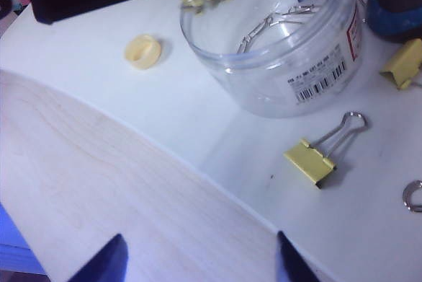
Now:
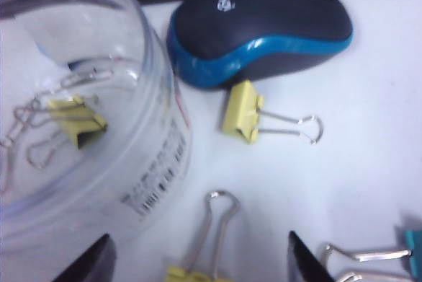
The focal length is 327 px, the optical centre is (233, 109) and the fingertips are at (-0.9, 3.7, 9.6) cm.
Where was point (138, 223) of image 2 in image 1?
[295, 104]
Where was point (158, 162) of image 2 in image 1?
[317, 68]
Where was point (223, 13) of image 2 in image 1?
out of view
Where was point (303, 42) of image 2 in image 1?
out of view
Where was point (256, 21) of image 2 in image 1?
out of view
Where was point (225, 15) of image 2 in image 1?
out of view
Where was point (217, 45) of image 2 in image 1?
[404, 2]
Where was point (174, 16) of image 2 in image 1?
out of view
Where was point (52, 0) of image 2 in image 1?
out of view
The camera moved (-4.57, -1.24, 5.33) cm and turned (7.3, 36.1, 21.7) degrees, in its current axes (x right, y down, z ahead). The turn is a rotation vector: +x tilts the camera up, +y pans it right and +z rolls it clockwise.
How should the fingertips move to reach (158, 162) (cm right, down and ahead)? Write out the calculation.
Same point in image 1: (317, 68)
Lens distortion: small
Corrected for the turn = (317, 68) rotated by (-7.3, -36.1, -21.7) degrees = (94, 121)
Disparity in x = 94 − 158 = -64 px
Pixels from centre = 94 − 233 = -139 px
Depth = (focal length × move right − pixels from centre × move ahead) / disparity = (327 × (-4.57) − (-139) × 5.33) / (-64) = (-1494.39 − (-740.87)) / (-64) = -753.52 / (-64) = 11.8 cm
Right of the camera = (x − centre x) × depth / focal length = (158 − 233) × 11.8 / 327 = -2.7 cm
Down from the camera = (y − centre y) × depth / focal length = (162 − 109) × 11.8 / 327 = 1.9 cm
Offset = (right, down, depth) − fingertips = (-2.7, 1.9, 11.8) − (-0.9, 3.7, 9.6) = (-1.8, -1.8, 2.2) cm
Between the fingers? no
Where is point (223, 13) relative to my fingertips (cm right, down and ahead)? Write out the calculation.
Same point in image 1: out of view, so can't triangulate
Depth ≈ 15.1 cm
Right of the camera = (x − centre x) × depth / focal length = (223 − 233) × 15.1 / 327 = -0.5 cm
Down from the camera = (y − centre y) × depth / focal length = (13 − 109) × 15.1 / 327 = -4.4 cm
Offset = (right, down, depth) − fingertips = (-0.5, -4.4, 15.1) − (-0.9, 3.7, 9.6) = (0.4, -8.1, 5.5) cm
Between the fingers? no
